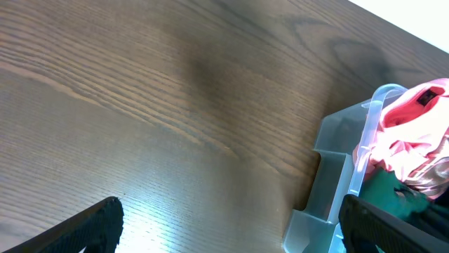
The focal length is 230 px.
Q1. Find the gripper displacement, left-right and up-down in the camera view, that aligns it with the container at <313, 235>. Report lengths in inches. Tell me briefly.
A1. Roughly 4.8 in to the right and 7.8 in down.

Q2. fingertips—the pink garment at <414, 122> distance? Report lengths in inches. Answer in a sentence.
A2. The gap is 10.0 in.

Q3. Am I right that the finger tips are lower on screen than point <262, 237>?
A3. No.

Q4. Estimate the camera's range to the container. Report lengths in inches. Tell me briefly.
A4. Looks like 12.2 in.

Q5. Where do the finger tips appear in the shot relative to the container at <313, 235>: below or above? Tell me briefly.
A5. The finger tips appear above the container at <313, 235> in the shot.

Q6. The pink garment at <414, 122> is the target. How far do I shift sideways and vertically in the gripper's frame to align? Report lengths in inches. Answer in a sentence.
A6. The alignment correction needed for the pink garment at <414, 122> in the gripper's frame is 8.0 in to the right and 1.2 in down.

